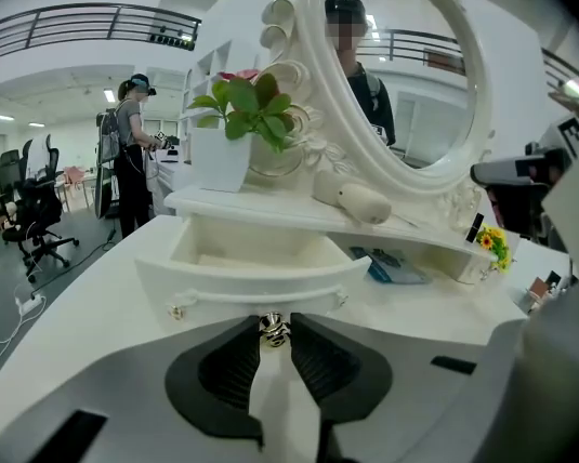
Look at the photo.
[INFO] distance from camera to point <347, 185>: 186mm
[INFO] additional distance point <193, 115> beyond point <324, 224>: 1202mm
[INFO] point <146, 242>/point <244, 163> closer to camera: point <244, 163>
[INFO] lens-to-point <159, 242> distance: 212mm
